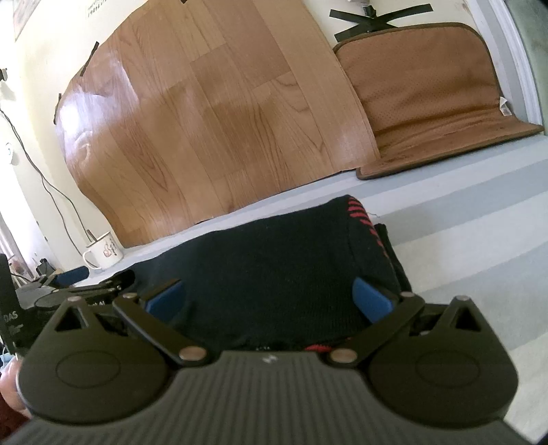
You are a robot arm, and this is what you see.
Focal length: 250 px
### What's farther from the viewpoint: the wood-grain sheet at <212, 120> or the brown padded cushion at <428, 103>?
The wood-grain sheet

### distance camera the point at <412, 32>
Roughly 288 millimeters

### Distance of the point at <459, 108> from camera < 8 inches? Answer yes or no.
No

